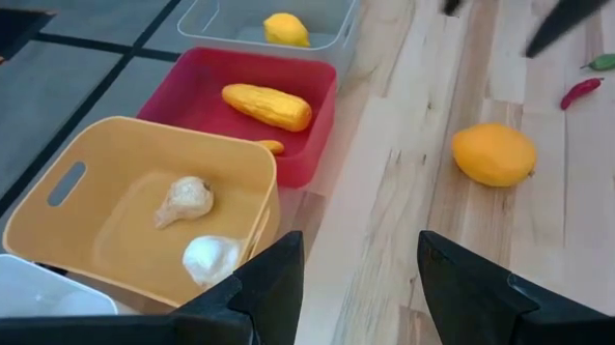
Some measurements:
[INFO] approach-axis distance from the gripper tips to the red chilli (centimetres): 29.8
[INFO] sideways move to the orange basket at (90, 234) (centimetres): left 25.0
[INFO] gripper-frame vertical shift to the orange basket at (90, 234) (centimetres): down 10.0
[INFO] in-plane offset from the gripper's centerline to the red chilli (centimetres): right 27.9, up 3.6
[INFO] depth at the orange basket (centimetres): 33.3
